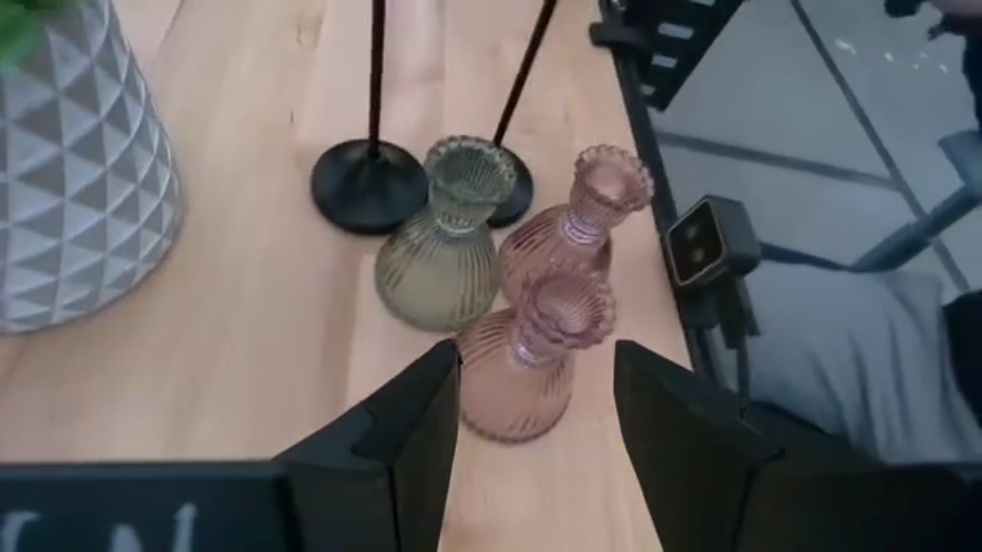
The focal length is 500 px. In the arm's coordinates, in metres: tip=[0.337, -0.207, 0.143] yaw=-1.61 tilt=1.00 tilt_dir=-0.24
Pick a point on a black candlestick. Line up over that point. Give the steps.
Black candlestick: at (370, 177)
Spot straight below the gripper: (426, 503)
Error right in the picture: about -0.051 m
Error up in the picture: about 0.166 m
Picture right, in the arm's axes = (cos(yaw), sin(yaw)) = (cos(-1.61), sin(-1.61)) = (-0.039, -0.999)
Picture up, in the arm's axes = (-sin(yaw), cos(yaw)) = (0.999, -0.039)
Move = error right * picture right + error up * picture up = -0.051 * (-0.039, -0.999) + 0.166 * (0.999, -0.039) = (0.168, 0.044) m
Goal = tip + move = (0.337, -0.207) + (0.168, 0.044) = (0.505, -0.163) m
Length of the move = sqrt(0.168^2 + 0.044^2) = 0.174 m
Lined up before the move (within 0.02 m)? 0.174 >= 0.02, so no
